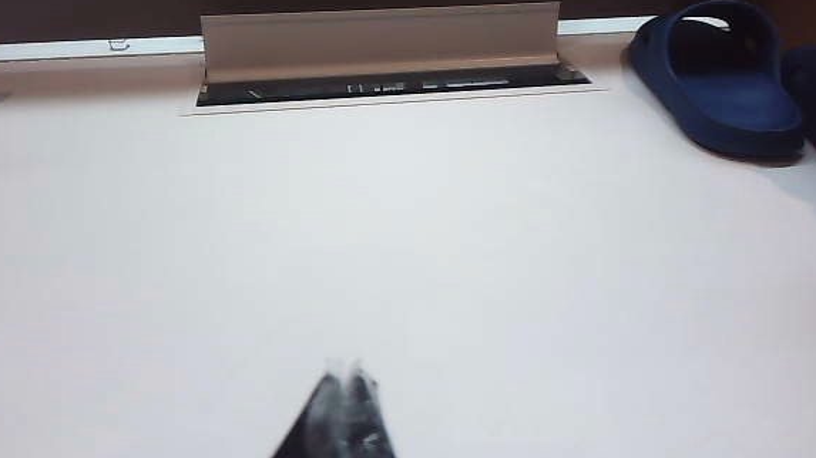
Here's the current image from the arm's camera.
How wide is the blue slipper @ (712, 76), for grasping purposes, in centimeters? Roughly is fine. 10 cm.
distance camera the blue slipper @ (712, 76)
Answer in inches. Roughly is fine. 22 in.
